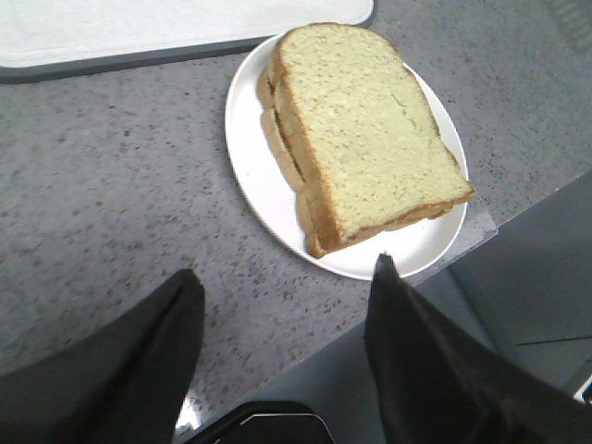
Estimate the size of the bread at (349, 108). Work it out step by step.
Real size ≈ 14.4 cm
Edge pixels: (319, 24), (393, 228)
Size in the image = sqrt((393 - 319)^2 + (228 - 24)^2) = 217 px
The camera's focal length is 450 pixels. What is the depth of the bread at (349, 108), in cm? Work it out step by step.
Distance from the camera = focal length * real size / size in the image = 450 * 14.4 / 217 = 29.9 cm
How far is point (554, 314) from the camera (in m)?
1.056
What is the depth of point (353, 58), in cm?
30.6
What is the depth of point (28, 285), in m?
0.213
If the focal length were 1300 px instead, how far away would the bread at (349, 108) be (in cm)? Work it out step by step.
Distance from the camera = focal length * real size / size in the image = 1300 * 14.4 / 217 = 86.3 cm
